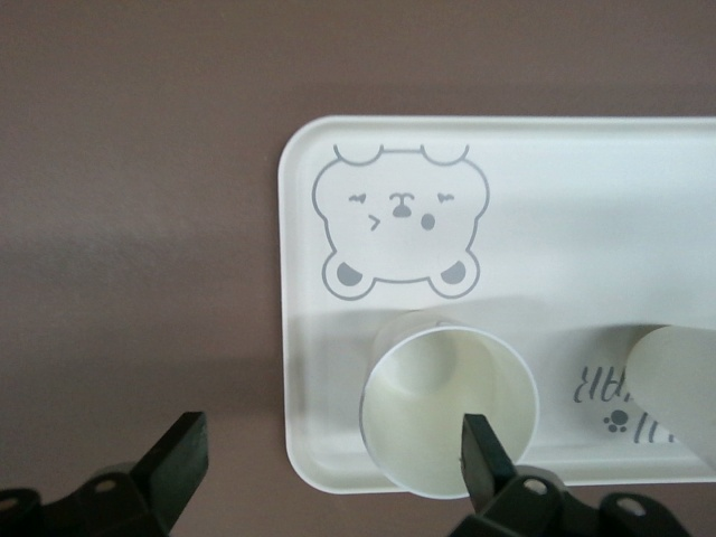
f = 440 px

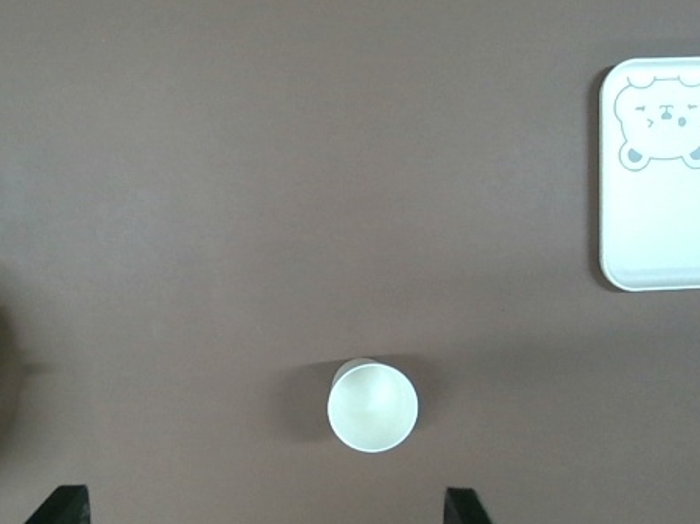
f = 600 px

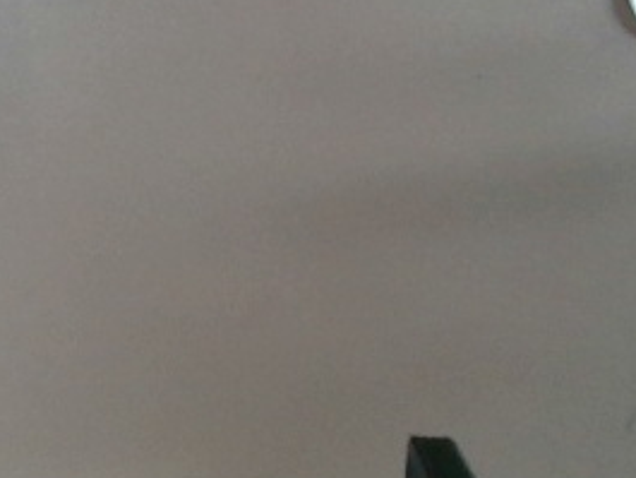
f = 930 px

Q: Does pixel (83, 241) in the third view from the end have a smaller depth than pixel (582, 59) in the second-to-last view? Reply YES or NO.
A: YES.
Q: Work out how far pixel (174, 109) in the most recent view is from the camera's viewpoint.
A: About 58.2 centimeters.
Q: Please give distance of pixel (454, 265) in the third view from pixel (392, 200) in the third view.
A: About 6.1 centimeters.
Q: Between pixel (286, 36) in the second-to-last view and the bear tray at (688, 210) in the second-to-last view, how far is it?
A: About 42.6 centimeters.
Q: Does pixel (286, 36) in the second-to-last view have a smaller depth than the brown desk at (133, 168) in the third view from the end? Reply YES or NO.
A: NO.
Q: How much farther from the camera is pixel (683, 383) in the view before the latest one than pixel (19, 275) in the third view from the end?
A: 37.0 centimeters.
